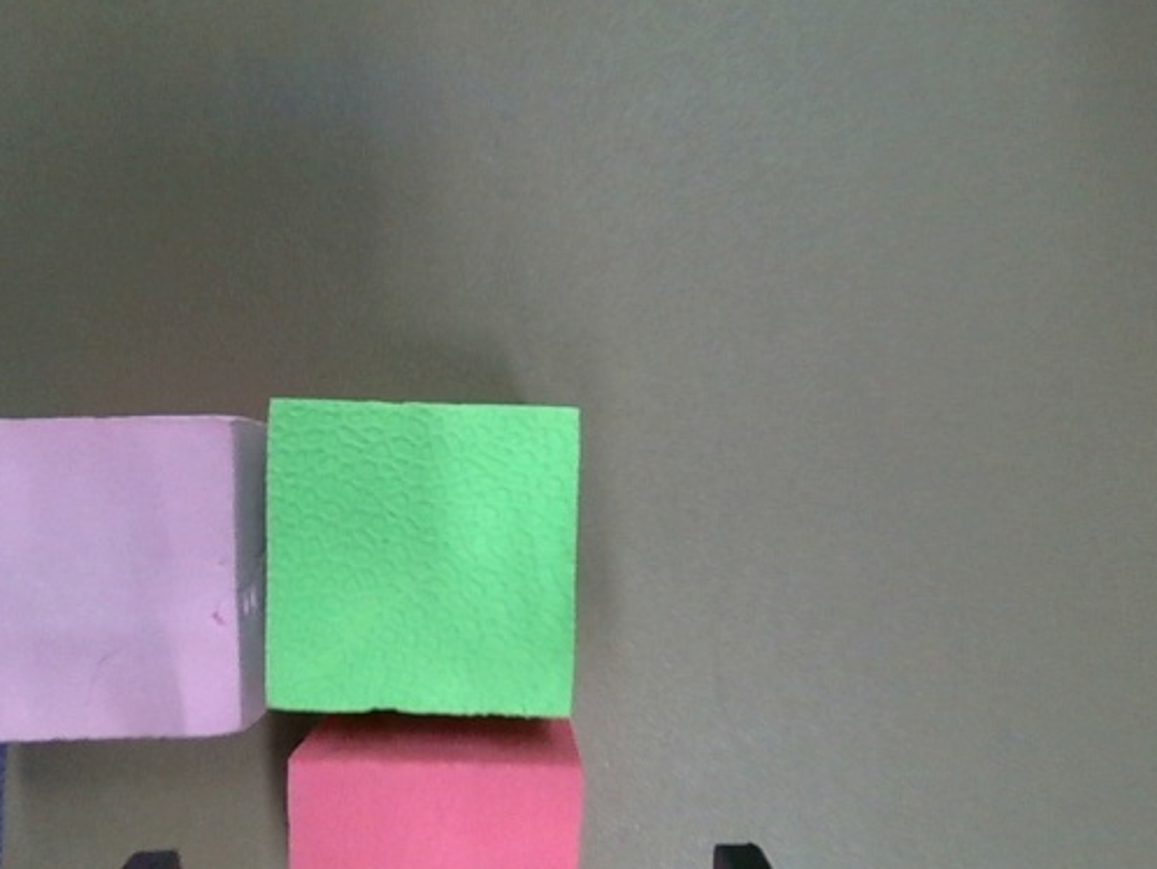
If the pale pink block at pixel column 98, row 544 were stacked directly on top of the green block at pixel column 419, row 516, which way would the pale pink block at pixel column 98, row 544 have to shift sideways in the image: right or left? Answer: right
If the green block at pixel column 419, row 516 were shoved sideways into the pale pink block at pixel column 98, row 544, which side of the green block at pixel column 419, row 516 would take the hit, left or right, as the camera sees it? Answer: left
